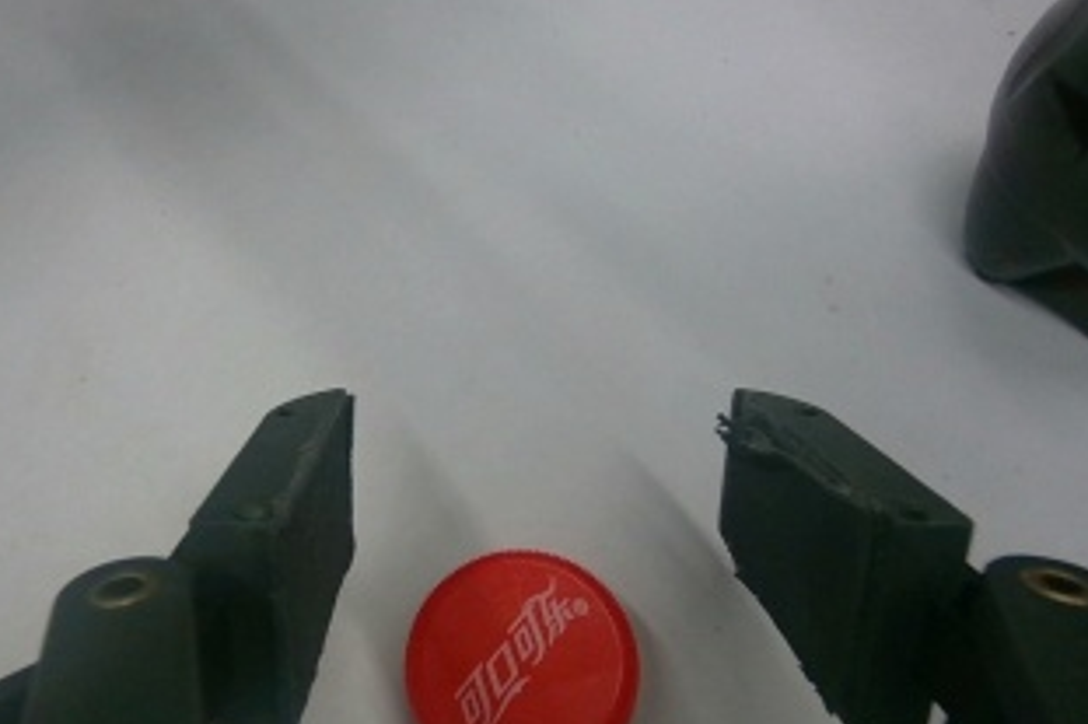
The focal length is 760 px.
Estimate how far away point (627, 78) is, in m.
0.168
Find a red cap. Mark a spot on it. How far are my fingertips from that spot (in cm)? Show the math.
Where the fingertips would meet: pixel (531, 445), depth ~ 11.2 cm
Red cap: pixel (523, 669), depth ~ 9.6 cm
Ahead = object depth - fingertip depth = 9.6 - 11.2 = -1.6 cm
Right of the fingertips ~ -0.2 cm
Down from the fingertips ~ 2.7 cm
Straight-line distance = sqrt(ahead**2 + right**2 + down**2) = sqrt((-1.6)**2 + (-0.2)**2 + 2.7**2) = 3.1 cm
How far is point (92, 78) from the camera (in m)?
0.186
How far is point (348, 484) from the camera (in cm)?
8.9
